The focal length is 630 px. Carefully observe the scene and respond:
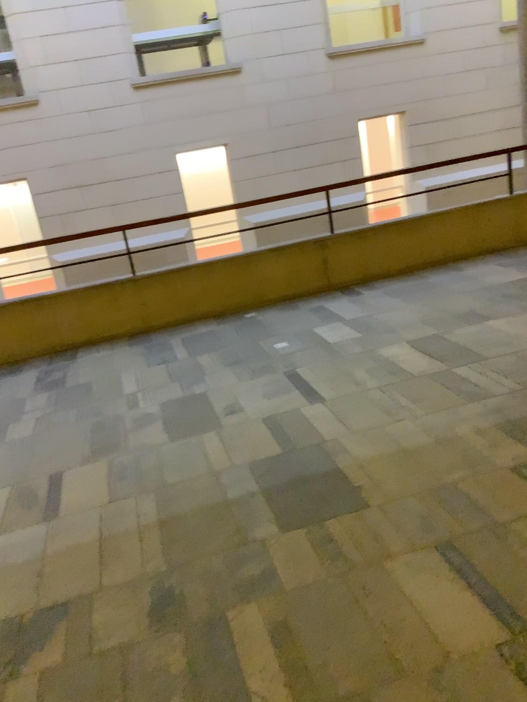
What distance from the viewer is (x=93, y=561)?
237 cm

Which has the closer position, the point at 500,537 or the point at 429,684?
the point at 429,684

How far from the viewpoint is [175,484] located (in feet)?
9.29

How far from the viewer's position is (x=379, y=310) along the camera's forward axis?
4918 millimetres

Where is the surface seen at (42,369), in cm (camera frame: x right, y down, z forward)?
(-172, 14, 491)

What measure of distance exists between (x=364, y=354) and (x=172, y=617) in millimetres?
2323

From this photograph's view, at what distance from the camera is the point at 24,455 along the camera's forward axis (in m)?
3.41

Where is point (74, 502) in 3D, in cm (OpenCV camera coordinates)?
(-84, 68, 282)

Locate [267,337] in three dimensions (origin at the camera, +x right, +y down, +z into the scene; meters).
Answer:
(0.03, -0.11, 4.75)

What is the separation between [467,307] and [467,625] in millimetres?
3141

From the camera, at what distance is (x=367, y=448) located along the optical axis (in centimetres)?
283

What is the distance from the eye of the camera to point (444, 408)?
3.08m

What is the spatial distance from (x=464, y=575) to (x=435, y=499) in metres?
0.44

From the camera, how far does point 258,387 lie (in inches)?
148

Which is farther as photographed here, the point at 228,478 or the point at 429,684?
the point at 228,478

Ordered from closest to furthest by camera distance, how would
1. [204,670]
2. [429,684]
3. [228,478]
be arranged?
[429,684] → [204,670] → [228,478]

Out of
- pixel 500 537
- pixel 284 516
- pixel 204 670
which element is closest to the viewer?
pixel 204 670

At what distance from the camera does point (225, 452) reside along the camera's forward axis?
3059 millimetres

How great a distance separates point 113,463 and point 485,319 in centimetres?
262

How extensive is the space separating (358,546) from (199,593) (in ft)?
1.86

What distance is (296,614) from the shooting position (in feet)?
6.35

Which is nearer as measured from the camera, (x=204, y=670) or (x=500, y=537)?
(x=204, y=670)

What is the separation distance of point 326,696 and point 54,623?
0.96 m
